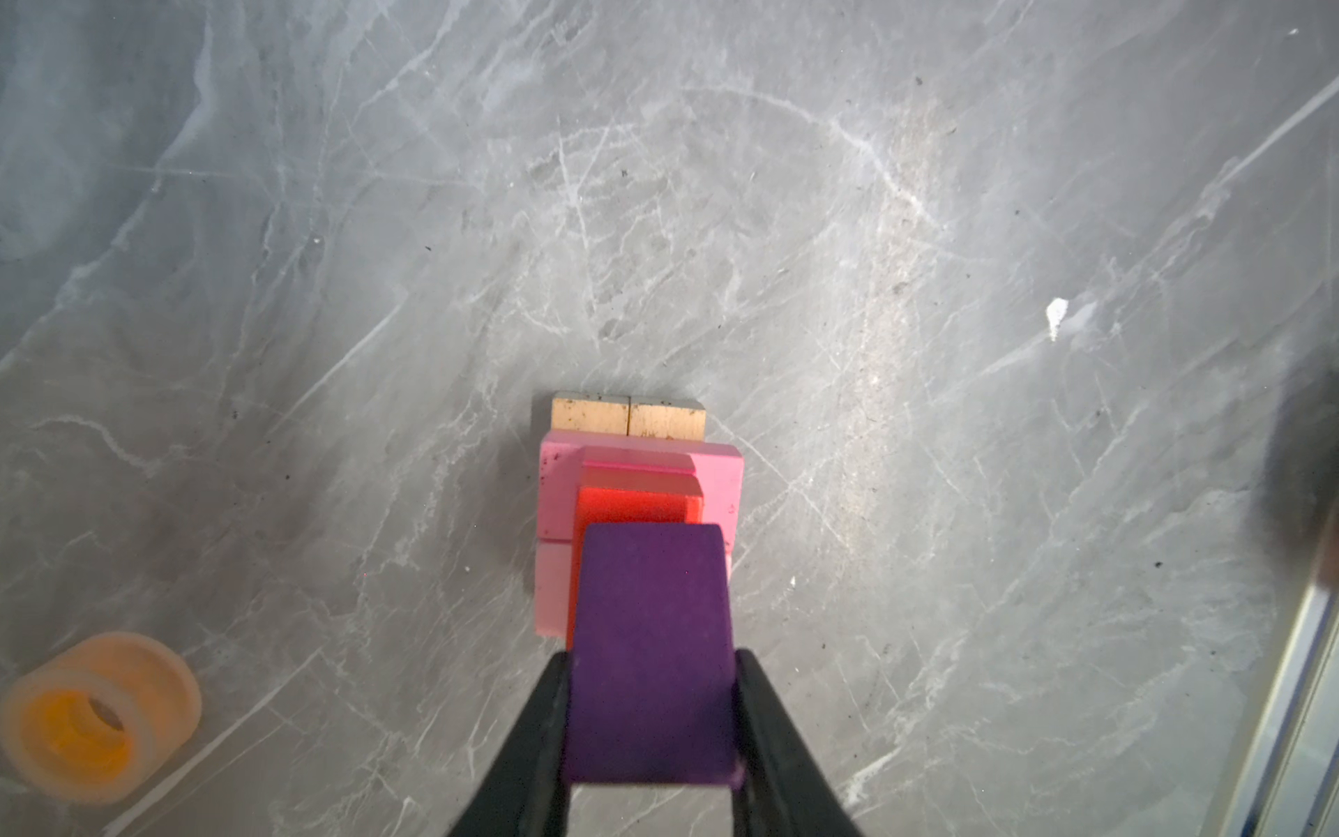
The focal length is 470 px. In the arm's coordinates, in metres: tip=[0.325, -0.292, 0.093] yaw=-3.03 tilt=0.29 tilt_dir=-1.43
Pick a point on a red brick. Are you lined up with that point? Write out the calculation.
Red brick: at (637, 504)
Where the gripper would land: (648, 681)
Offset right in the picture ≈ -0.003 m
Offset up in the picture ≈ 0.028 m
Picture right, in the arm's axes = (cos(yaw), sin(yaw)) = (cos(-3.03), sin(-3.03)) = (-0.994, -0.111)
Picture up, in the arm's axes = (-sin(yaw), cos(yaw)) = (0.111, -0.994)
Move = offset right · picture right + offset up · picture up = -0.003 · (-0.994, -0.111) + 0.028 · (0.111, -0.994) = (0.006, -0.027) m
Target = tip + move = (0.325, -0.292) + (0.006, -0.027) = (0.331, -0.319) m
Length of the move = √(0.006² + (-0.027)²) = 0.028 m
Lined up (within 0.02 m)? 0.028 ≥ 0.02, so no
